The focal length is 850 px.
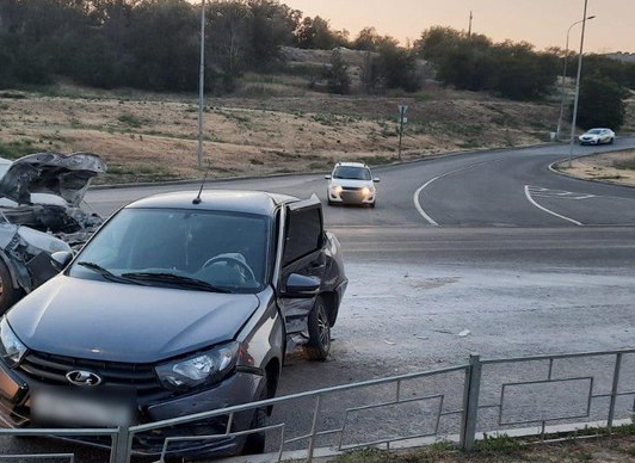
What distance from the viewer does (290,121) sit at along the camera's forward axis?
2450 inches

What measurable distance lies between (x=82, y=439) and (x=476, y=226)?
60.4 feet

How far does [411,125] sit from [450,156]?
2168 centimetres

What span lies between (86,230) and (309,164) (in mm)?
31561

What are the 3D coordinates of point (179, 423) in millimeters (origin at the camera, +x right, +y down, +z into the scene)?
(-746, 1038, 4483)

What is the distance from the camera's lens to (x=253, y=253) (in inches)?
253

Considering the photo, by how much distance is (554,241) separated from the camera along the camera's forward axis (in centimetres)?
1947

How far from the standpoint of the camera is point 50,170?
10070mm

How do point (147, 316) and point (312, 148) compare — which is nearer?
point (147, 316)

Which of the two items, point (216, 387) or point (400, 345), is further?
point (400, 345)

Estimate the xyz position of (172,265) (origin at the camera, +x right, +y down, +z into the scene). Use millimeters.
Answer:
(-1072, 251, 6181)

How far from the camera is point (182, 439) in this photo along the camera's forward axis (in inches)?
183

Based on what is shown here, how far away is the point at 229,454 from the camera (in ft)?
16.4

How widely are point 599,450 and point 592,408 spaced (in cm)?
82

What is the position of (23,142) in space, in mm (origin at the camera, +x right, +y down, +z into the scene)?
(-12191, -3692, 34570)

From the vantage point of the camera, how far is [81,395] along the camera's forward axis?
4757 mm

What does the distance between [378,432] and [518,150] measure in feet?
213

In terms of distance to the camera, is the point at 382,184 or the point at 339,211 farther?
the point at 382,184

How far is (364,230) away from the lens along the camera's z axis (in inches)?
780

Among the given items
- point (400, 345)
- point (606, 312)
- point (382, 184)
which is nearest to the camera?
point (400, 345)

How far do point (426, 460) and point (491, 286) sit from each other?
7.98m

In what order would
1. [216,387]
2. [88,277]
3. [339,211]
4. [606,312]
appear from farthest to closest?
[339,211], [606,312], [88,277], [216,387]

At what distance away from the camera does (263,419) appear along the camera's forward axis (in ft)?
17.2
